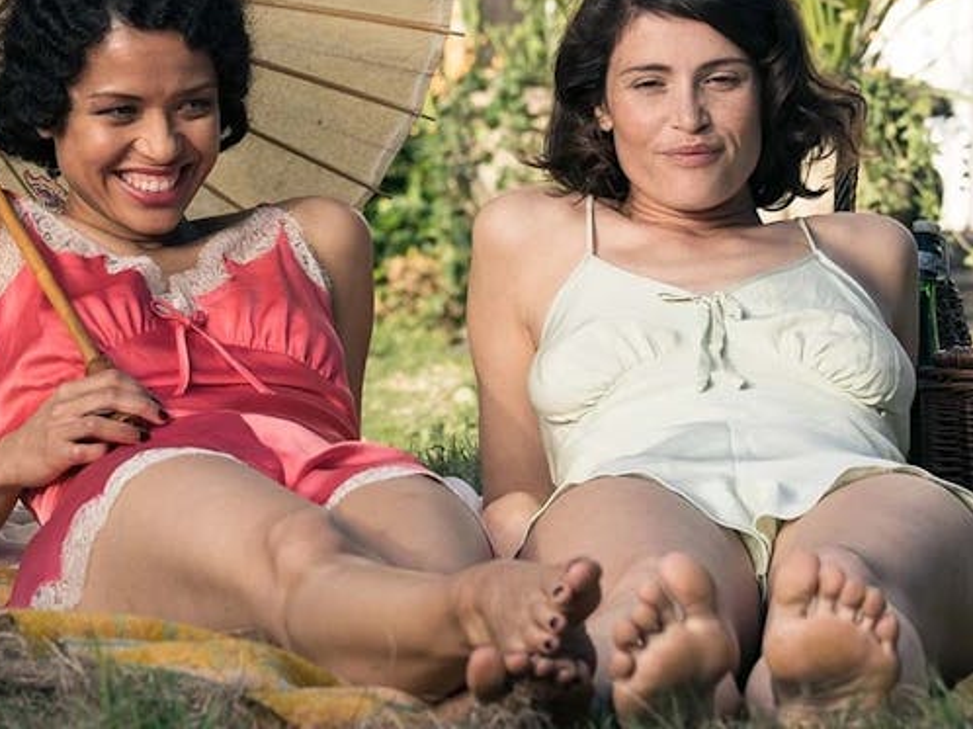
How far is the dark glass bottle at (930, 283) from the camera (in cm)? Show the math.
Opposite edges: (921, 220), (930, 359)
Real span: about 23.2 cm
Span in pixels = sqrt((930 - 921)^2 + (359 - 220)^2) = 139 px
Focal length: about 2230 px
Depth = focal length * real span / span in pixels = 2230 * 23.2 / 139 = 372.2 cm
